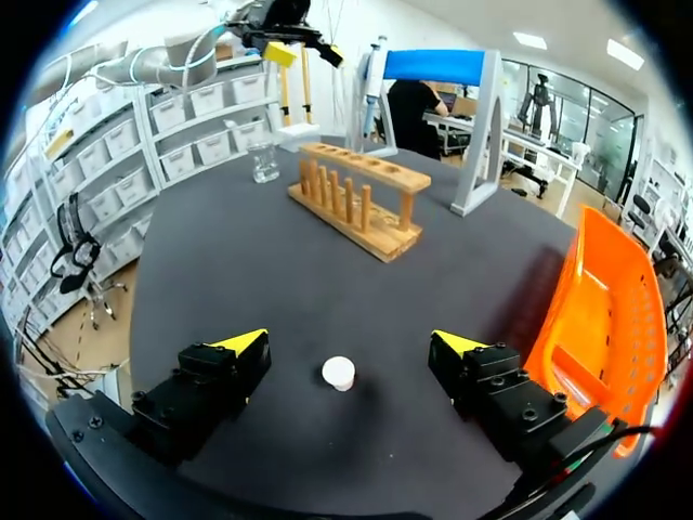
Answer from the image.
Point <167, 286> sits 0.233 m from the camera.
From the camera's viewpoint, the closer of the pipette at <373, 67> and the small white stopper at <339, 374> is the small white stopper.
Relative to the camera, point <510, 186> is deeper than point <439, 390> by 2.164 m.
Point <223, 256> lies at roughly 0.276 m from the camera.
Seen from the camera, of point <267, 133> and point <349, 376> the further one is point <267, 133>.
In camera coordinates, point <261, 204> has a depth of 0.382 m.
